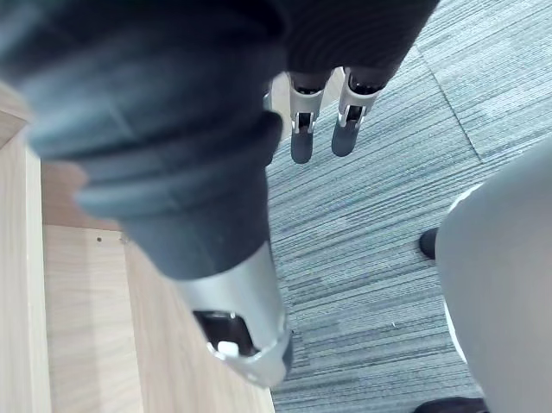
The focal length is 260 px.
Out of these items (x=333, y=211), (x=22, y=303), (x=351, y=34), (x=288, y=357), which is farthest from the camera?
(x=333, y=211)

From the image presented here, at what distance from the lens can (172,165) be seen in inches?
1.70

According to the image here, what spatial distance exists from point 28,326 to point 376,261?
584mm

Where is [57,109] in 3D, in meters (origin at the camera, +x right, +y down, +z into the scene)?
(-0.033, -0.015, 0.040)

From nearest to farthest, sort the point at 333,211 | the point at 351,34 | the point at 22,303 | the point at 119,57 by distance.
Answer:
1. the point at 119,57
2. the point at 351,34
3. the point at 22,303
4. the point at 333,211

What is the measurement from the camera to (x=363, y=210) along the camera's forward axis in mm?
611

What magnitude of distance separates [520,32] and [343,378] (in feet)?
2.659

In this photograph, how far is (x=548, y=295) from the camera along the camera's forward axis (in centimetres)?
8.3

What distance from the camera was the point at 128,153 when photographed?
0.042m

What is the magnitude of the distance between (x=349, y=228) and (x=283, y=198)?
188mm

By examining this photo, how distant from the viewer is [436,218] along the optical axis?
55.0 centimetres

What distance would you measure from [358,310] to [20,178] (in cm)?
64.1

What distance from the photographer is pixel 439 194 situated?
1.826 feet

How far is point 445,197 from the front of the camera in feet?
1.810

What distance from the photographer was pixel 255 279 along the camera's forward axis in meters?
0.061

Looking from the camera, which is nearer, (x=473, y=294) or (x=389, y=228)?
(x=473, y=294)

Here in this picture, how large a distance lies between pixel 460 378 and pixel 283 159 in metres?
0.600

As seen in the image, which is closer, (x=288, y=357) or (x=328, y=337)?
(x=288, y=357)

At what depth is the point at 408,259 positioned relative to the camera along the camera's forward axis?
557 millimetres

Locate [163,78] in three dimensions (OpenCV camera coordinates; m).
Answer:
(-0.016, -0.018, 0.038)

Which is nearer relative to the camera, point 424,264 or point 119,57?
point 119,57

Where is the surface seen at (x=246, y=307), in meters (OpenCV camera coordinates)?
(-0.007, 0.024, 0.062)

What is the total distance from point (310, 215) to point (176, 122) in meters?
0.630
